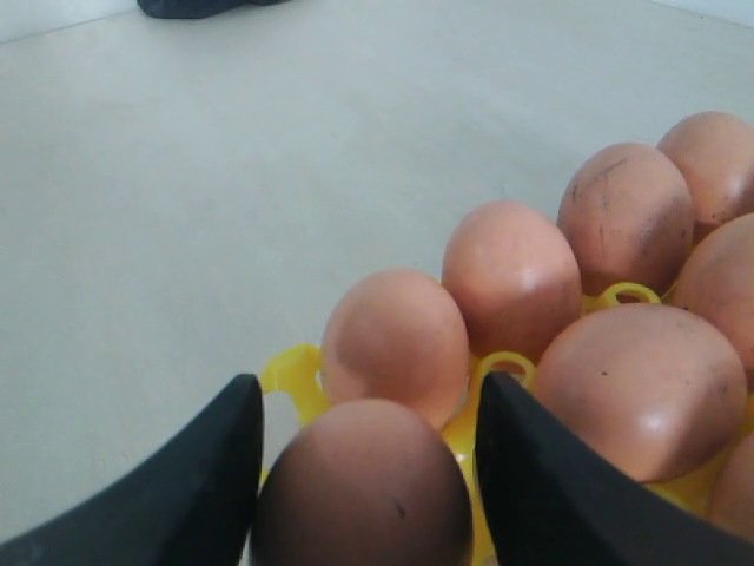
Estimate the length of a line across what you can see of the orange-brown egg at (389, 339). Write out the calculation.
True span ≈ 4.2 cm
Edge pixels: (326, 325), (468, 358)
Span in pixels = √((468 − 326)² + (358 − 325)²) = 146 px
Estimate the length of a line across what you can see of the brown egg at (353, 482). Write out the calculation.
True span ≈ 3.4 cm
Edge pixels: (265, 482), (463, 482)
Span in pixels = 463 − 265 = 198 px
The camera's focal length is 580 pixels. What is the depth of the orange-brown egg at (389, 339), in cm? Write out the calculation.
Distance = focal length × true span ÷ span in pixels = 580 × 4.2 ÷ 146 = 16.7 cm
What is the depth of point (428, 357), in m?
0.152
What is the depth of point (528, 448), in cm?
9.2
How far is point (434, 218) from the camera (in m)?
0.306
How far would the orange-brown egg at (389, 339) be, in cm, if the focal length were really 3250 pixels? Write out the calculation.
Distance = focal length × true span ÷ span in pixels = 3250 × 4.2 ÷ 146 = 93.5 cm
